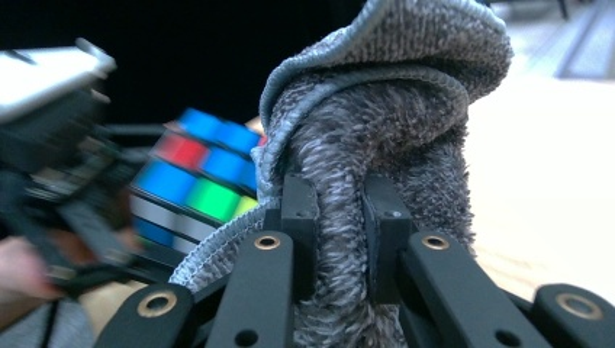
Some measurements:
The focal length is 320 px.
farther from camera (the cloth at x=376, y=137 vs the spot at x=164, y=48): the spot at x=164, y=48
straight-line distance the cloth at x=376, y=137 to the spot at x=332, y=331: 2 in
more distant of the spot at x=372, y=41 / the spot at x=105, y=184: the spot at x=105, y=184
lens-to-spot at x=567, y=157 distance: 12 in
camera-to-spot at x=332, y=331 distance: 3 in
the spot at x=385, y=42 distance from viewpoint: 3 in
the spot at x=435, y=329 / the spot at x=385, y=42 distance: 3 in
